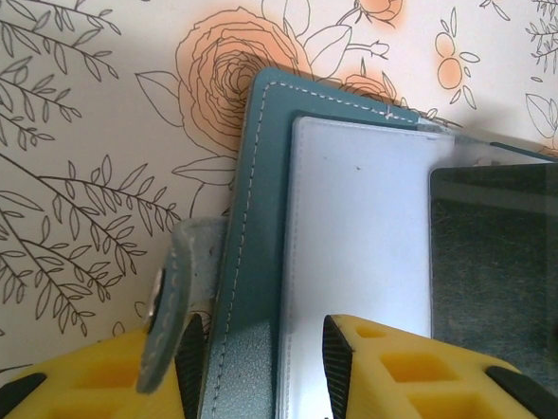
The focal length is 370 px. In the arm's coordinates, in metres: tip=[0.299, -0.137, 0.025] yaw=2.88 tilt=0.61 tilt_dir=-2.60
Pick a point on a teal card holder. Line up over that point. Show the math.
Teal card holder: at (252, 213)
Going straight down, the gripper lands at: (259, 326)
Error right in the picture ≈ -0.002 m
Error up in the picture ≈ 0.030 m
Picture right, in the arm's axes = (cos(yaw), sin(yaw)) = (cos(2.88), sin(2.88)) = (-0.966, 0.259)
Picture up, in the arm's axes = (-sin(yaw), cos(yaw)) = (-0.259, -0.966)
Move = error right × picture right + error up × picture up = -0.002 × (-0.966, 0.259) + 0.030 × (-0.259, -0.966) = (-0.006, -0.029) m
Target = tip + move = (0.299, -0.137) + (-0.006, -0.029) = (0.293, -0.166) m
Length of the move = √((-0.006)² + (-0.029)²) = 0.030 m
Lined up before the move (within 0.02 m)? 0.030 ≥ 0.02, so no
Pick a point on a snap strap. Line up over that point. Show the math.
Snap strap: at (174, 295)
Going straight down, the gripper lands at: (259, 326)
Error right in the picture ≈ -0.023 m
Error up in the picture ≈ 0.012 m
Picture right, in the arm's axes = (cos(yaw), sin(yaw)) = (cos(2.88), sin(2.88)) = (-0.966, 0.259)
Picture up, in the arm's axes = (-sin(yaw), cos(yaw)) = (-0.259, -0.966)
Move = error right × picture right + error up × picture up = -0.023 × (-0.966, 0.259) + 0.012 × (-0.259, -0.966) = (0.019, -0.018) m
Target = tip + move = (0.299, -0.137) + (0.019, -0.018) = (0.318, -0.155) m
Length of the move = √(0.019² + (-0.018)²) = 0.026 m
Lined up before the move (within 0.02 m)? 0.026 ≥ 0.02, so no
